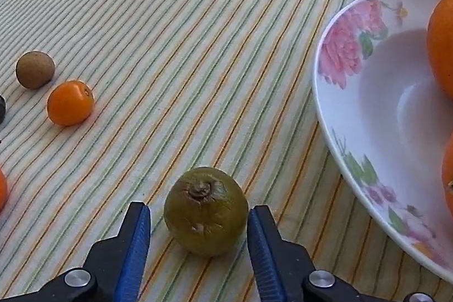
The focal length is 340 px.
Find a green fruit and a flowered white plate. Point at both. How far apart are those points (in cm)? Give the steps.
Green fruit: pixel (206, 209), depth ≈ 11.3 cm
Flowered white plate: pixel (388, 121), depth ≈ 14.3 cm
Difference across the image ≈ 9.2 cm
Depth difference = 14.3 - 11.3 = 3.0 cm
Straight-line distance = √(difference across the image² + depth difference²) = √(9.2² + 3.0²) = 9.7 cm
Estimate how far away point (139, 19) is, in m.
0.236
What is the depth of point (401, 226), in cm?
9.4
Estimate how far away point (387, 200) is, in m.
0.103
